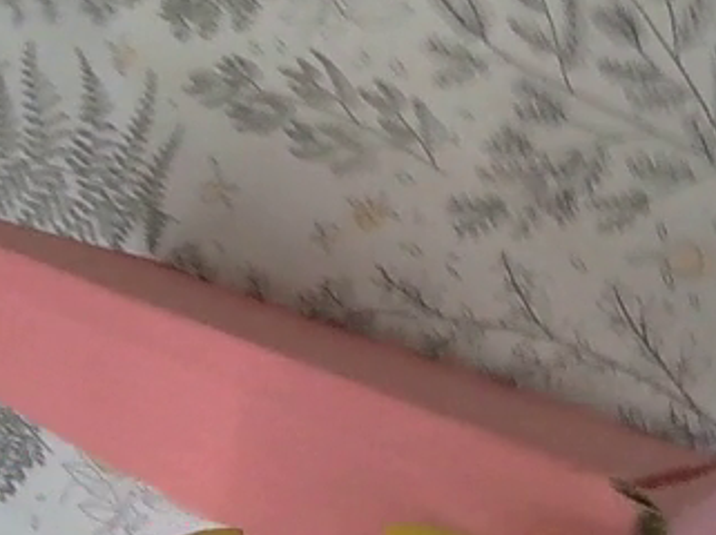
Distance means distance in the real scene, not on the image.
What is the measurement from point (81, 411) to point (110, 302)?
21 millimetres

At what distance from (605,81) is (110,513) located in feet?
0.738

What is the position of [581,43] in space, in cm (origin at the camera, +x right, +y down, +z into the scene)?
(6.6, -6.6, 25.9)

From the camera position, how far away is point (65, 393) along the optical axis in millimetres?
158

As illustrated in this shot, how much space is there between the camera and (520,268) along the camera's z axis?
0.259 m

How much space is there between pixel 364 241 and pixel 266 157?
50 millimetres

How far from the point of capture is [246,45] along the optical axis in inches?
12.30

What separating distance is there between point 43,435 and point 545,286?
0.665 ft

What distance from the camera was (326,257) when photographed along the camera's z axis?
28.8 cm

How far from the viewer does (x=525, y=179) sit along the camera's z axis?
0.858 feet

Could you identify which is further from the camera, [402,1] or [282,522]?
[402,1]

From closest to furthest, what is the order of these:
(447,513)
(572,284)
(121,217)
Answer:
(447,513)
(572,284)
(121,217)

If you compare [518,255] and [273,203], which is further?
[273,203]

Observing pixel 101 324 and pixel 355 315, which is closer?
pixel 101 324

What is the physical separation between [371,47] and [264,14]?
0.047 m

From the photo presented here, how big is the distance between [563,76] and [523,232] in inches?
1.88

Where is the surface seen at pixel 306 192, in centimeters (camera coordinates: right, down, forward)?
(-1.8, -2.5, 29.4)

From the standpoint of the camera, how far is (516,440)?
0.397 feet

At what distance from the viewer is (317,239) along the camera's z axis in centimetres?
29.0

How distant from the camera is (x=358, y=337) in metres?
0.259

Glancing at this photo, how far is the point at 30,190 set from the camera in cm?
35.3

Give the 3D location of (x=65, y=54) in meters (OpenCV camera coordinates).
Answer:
(-0.122, -0.089, 0.354)

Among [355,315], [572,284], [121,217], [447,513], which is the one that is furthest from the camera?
[121,217]
